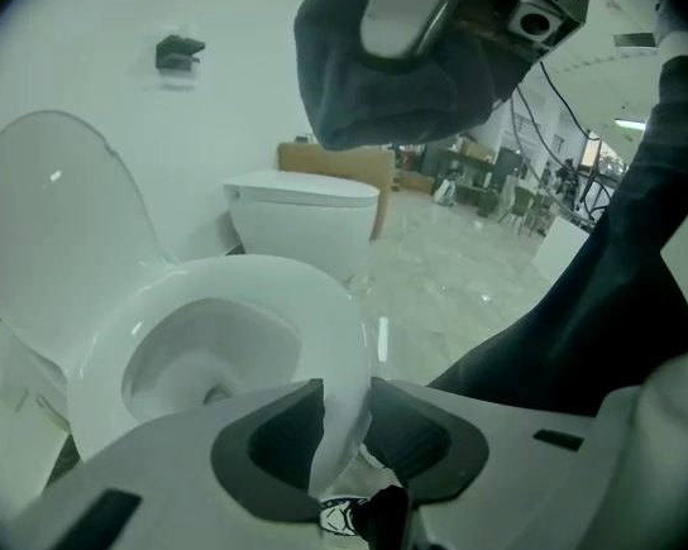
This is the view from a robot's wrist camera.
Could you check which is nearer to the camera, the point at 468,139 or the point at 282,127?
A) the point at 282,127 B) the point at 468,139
A
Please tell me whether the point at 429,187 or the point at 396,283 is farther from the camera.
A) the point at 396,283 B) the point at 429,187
B
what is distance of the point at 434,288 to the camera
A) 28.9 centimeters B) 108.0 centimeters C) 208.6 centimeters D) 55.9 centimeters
B
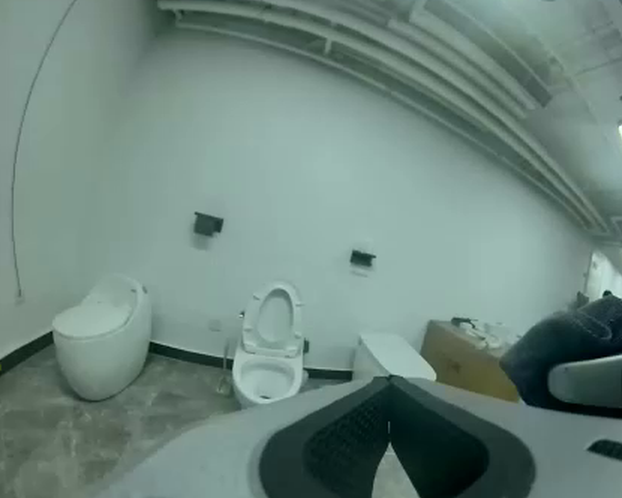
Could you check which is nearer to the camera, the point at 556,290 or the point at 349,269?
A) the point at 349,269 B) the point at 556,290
A
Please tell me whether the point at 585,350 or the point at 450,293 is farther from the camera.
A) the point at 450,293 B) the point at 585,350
A
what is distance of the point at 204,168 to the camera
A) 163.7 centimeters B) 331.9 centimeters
A
